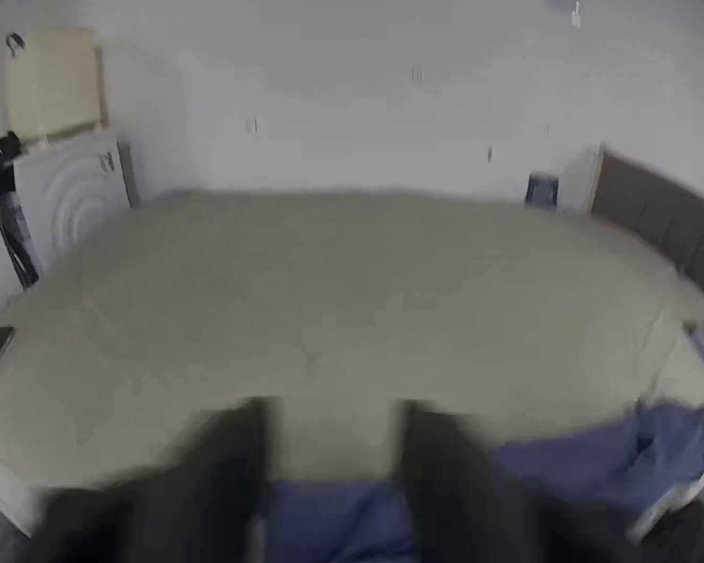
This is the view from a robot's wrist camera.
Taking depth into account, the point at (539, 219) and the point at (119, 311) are 1.353 meters apart.
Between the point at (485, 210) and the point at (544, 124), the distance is 0.521 meters.
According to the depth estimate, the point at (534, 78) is 0.909 meters from the camera.
